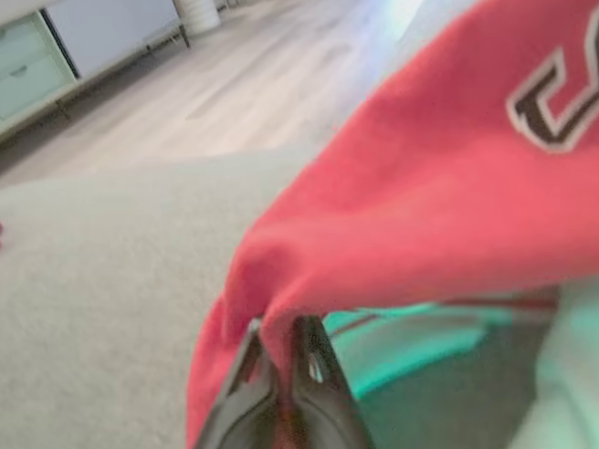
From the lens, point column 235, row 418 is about 7.5cm away.
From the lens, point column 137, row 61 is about 304.5cm away.
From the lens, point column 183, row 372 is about 15.8cm away.
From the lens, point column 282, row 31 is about 252.7cm away.
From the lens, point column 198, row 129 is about 163.5cm away.
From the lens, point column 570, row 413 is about 10.2cm away.
